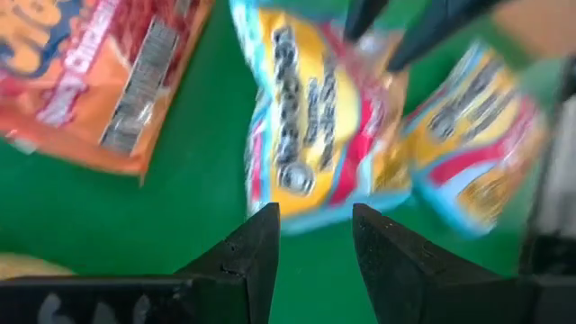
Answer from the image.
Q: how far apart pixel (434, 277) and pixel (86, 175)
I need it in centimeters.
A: ~17.1cm
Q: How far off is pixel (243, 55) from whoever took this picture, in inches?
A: ~7.7in
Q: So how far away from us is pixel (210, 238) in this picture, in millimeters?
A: ~176mm
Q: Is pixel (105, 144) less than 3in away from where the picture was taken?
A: nope
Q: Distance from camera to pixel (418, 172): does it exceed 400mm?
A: nope
